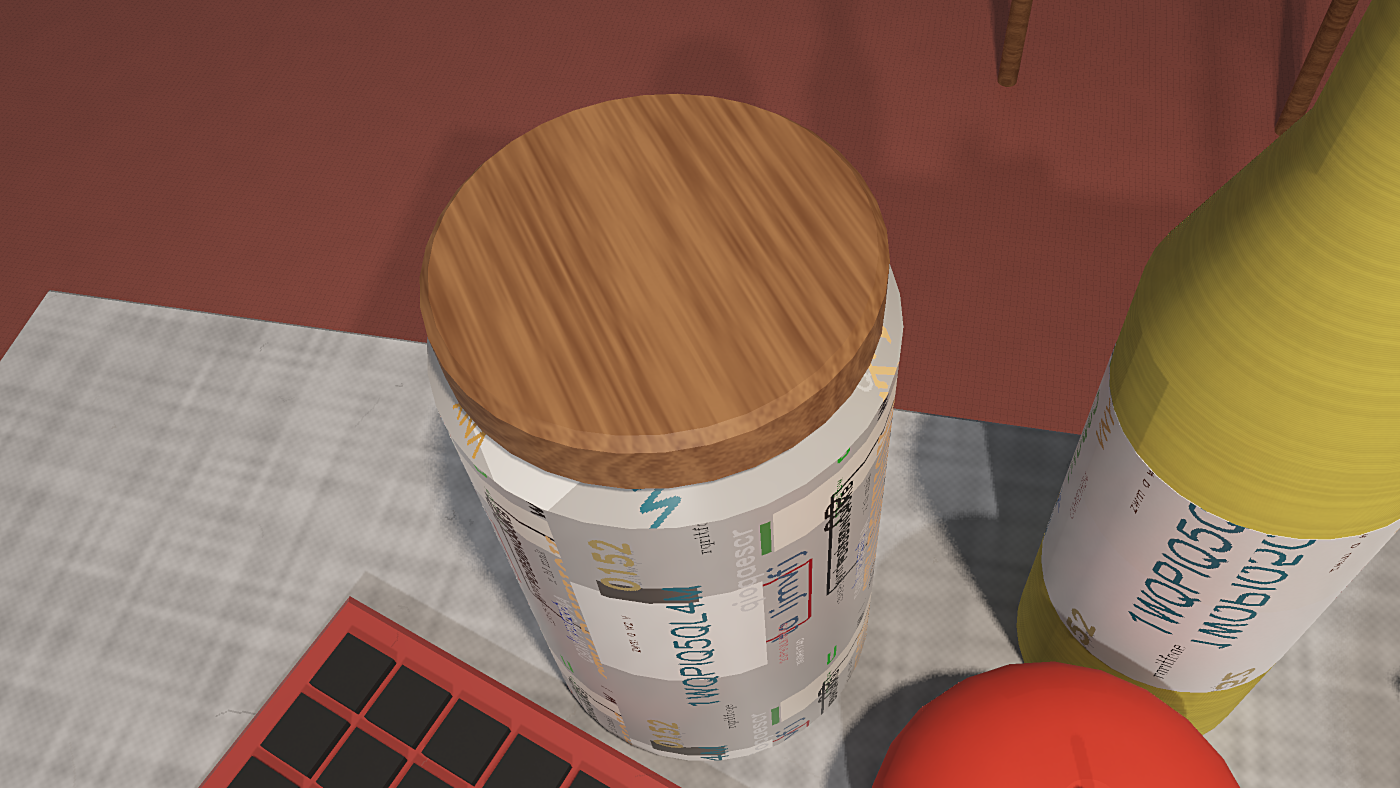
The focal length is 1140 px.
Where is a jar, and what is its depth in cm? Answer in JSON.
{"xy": [675, 407], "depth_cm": 17.8}
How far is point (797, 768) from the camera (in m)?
0.30
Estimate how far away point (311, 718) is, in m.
0.29
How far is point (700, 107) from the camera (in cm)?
21.7
